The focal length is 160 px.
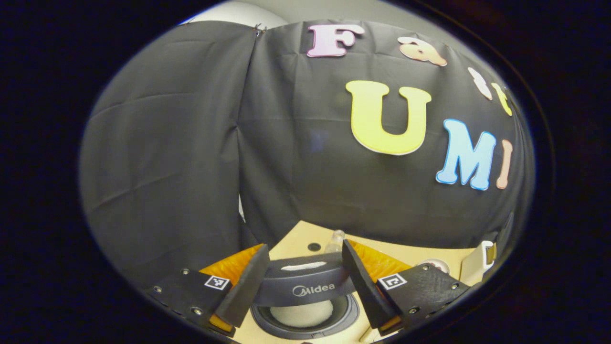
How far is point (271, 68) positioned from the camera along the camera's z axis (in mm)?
571

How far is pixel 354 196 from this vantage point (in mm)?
620

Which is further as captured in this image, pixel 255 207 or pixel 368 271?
pixel 255 207

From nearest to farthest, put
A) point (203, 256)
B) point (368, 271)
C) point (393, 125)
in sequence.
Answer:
point (368, 271) < point (393, 125) < point (203, 256)

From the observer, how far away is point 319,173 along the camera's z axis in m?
0.650

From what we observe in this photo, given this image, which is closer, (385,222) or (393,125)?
(393,125)

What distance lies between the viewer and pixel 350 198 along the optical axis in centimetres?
62.9

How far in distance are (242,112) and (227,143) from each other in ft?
0.648

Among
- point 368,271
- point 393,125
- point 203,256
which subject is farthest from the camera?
point 203,256

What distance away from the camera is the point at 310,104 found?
58.2 centimetres

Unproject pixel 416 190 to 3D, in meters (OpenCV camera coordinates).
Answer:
(0.455, 0.068, 0.514)

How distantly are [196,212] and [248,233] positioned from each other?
0.422m

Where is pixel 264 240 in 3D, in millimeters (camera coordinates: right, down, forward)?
(-285, 476, 889)

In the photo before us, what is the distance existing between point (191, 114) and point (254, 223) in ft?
2.504

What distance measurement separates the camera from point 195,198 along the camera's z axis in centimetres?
54.8

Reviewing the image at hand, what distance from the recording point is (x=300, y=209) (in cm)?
73.5

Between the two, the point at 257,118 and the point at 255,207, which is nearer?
the point at 257,118

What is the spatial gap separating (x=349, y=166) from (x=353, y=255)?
51.6 centimetres

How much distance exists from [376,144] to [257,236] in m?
0.913

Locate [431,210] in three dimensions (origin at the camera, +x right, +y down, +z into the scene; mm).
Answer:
(561, 179, 500)

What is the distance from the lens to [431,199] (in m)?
0.494

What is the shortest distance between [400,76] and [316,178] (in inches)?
25.16

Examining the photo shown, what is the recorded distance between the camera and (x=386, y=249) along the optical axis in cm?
55.2
